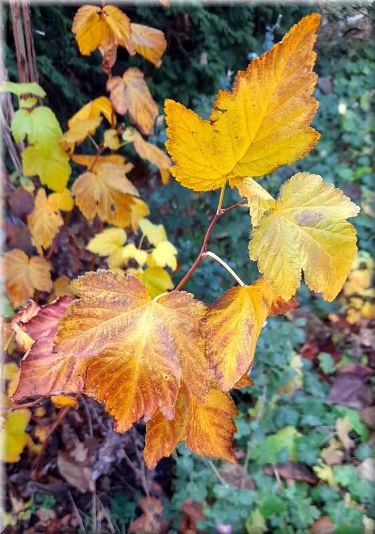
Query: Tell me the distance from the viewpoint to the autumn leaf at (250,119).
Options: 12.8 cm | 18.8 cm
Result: 18.8 cm
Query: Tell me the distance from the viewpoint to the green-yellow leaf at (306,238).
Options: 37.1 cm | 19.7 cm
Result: 19.7 cm
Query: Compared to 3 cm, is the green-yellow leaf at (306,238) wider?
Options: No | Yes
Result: Yes
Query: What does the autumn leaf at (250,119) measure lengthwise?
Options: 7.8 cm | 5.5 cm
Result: 7.8 cm
